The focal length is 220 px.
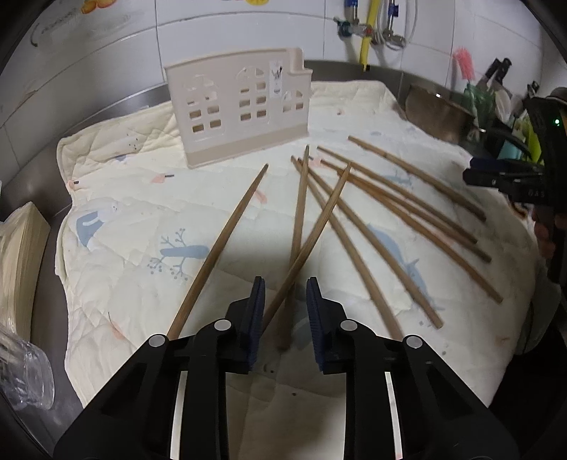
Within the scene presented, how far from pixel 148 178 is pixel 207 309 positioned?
0.675 feet

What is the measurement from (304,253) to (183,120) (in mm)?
204

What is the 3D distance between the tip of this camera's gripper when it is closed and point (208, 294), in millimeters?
62

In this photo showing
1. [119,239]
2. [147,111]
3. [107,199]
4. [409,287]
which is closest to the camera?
[409,287]

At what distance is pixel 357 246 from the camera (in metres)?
0.18

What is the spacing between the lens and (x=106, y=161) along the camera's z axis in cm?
24.0

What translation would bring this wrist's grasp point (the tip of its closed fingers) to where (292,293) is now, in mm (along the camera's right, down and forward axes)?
(6, 12, 22)

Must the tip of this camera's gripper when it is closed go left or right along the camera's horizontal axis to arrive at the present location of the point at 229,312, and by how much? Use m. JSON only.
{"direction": "left", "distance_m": 0.024}

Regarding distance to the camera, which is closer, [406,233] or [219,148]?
[406,233]

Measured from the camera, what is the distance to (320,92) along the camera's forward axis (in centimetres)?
38.5

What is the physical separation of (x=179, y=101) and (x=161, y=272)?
0.19 metres

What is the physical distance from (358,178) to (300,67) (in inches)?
7.65

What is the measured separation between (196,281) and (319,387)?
11.7 cm

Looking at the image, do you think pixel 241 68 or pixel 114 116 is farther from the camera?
pixel 114 116

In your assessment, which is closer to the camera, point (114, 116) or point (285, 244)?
point (285, 244)

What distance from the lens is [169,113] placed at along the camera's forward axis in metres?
0.26

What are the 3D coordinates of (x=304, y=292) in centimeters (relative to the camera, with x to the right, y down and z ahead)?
(1.4, 4.6, 15.3)

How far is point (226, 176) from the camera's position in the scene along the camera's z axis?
24.8 centimetres

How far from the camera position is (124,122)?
0.733ft

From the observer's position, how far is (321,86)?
0.38 meters

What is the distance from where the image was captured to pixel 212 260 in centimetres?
16.9

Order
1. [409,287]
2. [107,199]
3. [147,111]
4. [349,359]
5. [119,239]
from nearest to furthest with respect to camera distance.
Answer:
[349,359]
[409,287]
[119,239]
[107,199]
[147,111]

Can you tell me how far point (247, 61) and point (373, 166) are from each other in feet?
0.67

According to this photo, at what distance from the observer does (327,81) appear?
38.6cm

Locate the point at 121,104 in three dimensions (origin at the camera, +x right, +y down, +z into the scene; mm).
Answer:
(-244, -184, 215)

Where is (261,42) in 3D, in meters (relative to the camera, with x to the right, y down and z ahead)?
(-0.044, -0.337, 0.287)

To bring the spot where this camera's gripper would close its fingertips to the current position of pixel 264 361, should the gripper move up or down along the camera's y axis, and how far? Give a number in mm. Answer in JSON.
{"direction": "down", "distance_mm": 49}
